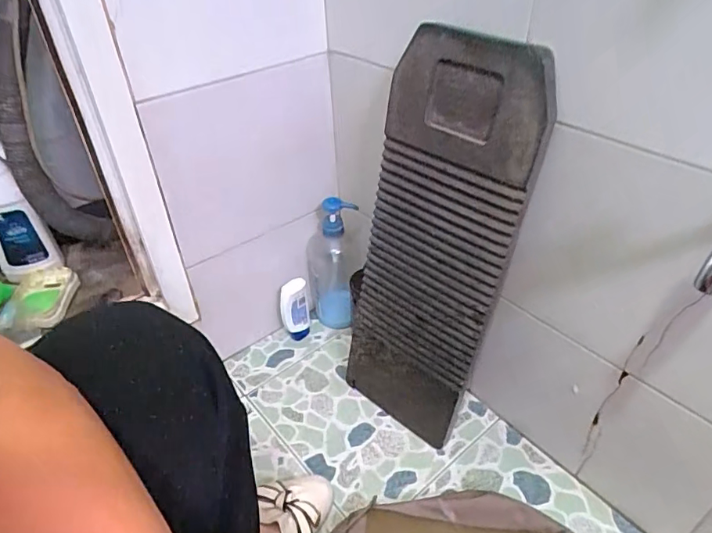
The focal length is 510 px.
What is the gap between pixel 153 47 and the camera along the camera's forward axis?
0.651 metres

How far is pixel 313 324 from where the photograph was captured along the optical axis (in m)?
0.954

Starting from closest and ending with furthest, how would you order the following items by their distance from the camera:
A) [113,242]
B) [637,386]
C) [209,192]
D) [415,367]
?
[637,386] → [415,367] → [113,242] → [209,192]

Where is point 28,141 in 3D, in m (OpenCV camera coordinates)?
(-0.417, -0.159, 0.648)

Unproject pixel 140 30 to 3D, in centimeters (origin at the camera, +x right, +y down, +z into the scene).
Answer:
(-26.5, -29.1, 62.7)

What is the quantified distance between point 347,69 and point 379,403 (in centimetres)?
51.1

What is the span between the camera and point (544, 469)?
2.406 feet

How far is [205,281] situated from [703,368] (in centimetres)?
67.8

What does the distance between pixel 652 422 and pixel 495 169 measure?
345mm

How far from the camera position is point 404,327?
2.364 ft

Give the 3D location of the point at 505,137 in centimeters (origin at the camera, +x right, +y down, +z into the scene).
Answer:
(15.6, -13.5, 53.1)

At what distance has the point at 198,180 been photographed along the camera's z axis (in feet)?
3.195

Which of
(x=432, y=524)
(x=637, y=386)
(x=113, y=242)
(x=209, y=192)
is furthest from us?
(x=209, y=192)

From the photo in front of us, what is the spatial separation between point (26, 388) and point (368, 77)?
0.614 metres

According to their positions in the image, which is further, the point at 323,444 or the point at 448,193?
the point at 323,444

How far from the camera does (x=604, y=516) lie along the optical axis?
2.221 feet

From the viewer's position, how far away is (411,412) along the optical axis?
30.10 inches

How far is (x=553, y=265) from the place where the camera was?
0.622 m

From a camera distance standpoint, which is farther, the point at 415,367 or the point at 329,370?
the point at 329,370

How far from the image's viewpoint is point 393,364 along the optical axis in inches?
29.85

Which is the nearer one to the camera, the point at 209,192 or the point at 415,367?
the point at 415,367

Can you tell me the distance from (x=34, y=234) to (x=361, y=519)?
2.134ft
